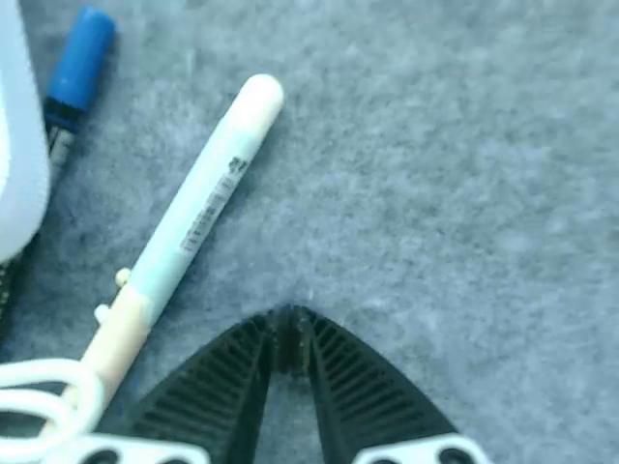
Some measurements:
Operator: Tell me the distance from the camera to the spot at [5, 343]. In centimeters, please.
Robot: 12.7
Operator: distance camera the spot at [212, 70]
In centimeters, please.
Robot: 12.0
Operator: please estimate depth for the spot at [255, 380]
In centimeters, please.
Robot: 9.9
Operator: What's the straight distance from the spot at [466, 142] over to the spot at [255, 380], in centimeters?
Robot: 8.2
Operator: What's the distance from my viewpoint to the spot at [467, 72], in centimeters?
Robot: 11.8
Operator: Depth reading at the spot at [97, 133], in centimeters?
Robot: 12.2
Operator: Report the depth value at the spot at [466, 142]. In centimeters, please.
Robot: 11.9
